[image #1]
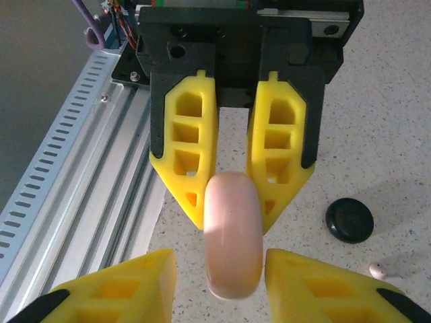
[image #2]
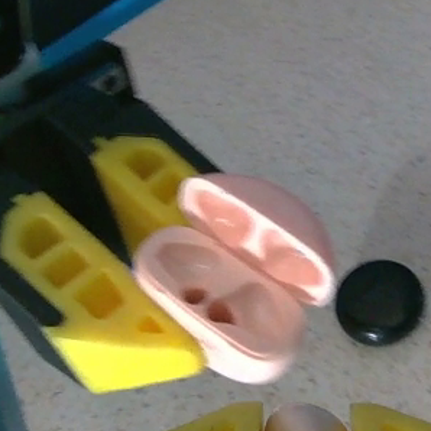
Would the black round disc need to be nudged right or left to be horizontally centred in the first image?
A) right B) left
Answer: B)
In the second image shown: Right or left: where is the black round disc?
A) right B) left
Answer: A)
